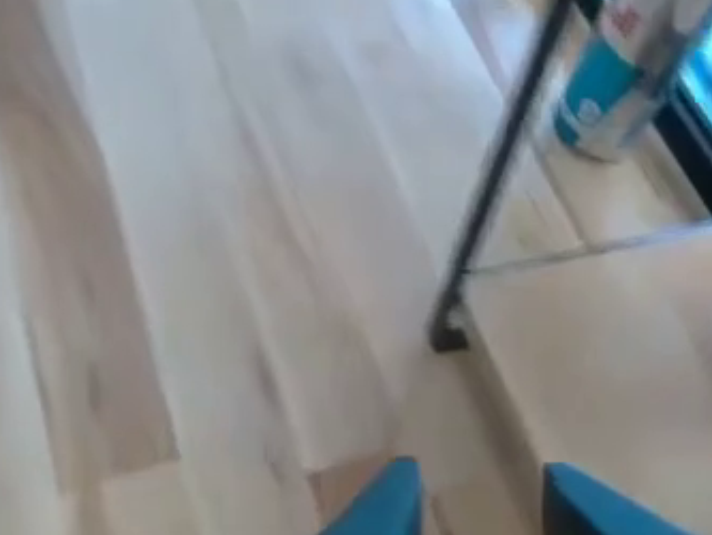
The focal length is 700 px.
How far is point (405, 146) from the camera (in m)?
0.373
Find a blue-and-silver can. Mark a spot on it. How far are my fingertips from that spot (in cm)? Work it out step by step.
Where the fingertips would meet: pixel (503, 490), depth ≈ 10.9 cm
Blue-and-silver can: pixel (657, 18), depth ≈ 33.0 cm
Ahead = object depth − fingertip depth = 33.0 − 10.9 = 22.1 cm
Right of the fingertips ≈ 9.6 cm
Down from the fingertips ≈ -18.8 cm
Total distance = √(ahead² + right² + down²) = √(22.1² + 9.6² + (-18.8)²) = 30.6 cm
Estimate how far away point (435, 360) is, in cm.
31.8
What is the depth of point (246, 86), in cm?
36.3
